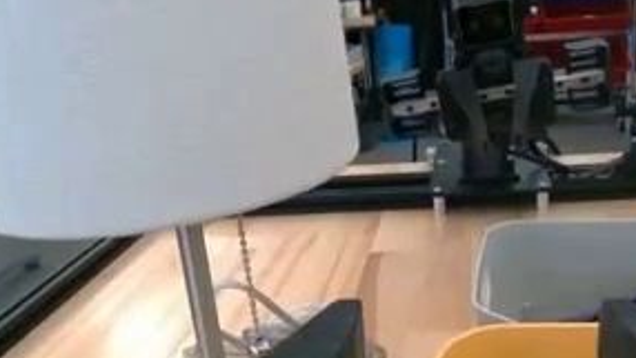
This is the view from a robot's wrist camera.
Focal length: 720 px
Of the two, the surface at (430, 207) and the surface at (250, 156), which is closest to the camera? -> surface at (250, 156)
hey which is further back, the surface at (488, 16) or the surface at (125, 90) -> surface at (488, 16)
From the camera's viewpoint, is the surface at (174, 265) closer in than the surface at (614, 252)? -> No.
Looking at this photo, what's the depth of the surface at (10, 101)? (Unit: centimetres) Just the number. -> 25.0
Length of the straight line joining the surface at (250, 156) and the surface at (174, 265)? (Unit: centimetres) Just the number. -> 46.1
